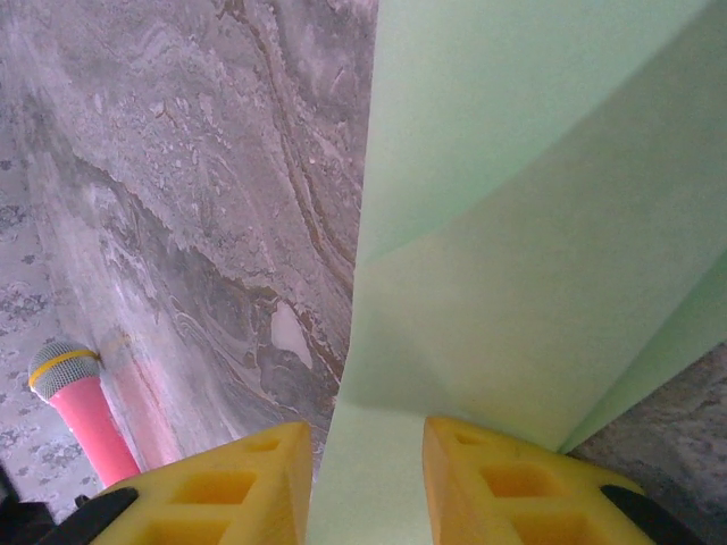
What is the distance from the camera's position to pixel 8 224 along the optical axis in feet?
1.74

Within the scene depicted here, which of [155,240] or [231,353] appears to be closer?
[231,353]

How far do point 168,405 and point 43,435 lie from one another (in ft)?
1.62

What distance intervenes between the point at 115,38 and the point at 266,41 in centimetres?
12.0

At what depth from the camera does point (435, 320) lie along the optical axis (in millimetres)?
87

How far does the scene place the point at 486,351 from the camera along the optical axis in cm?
8.0

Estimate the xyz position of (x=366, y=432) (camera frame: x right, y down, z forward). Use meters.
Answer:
(0.000, 0.039, 0.109)

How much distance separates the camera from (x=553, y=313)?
69mm

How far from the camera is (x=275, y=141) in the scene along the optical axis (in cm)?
11.6

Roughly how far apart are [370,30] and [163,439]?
0.943ft

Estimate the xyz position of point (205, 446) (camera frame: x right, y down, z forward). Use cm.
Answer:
(-8.1, 8.8, 22.2)

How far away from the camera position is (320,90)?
0.323 feet

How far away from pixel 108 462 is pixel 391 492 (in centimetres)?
33.5

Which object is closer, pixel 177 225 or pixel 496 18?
pixel 496 18

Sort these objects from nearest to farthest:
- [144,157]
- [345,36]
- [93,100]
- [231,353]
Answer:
[345,36]
[231,353]
[144,157]
[93,100]

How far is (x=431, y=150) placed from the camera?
0.08m

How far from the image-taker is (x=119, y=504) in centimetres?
6.0
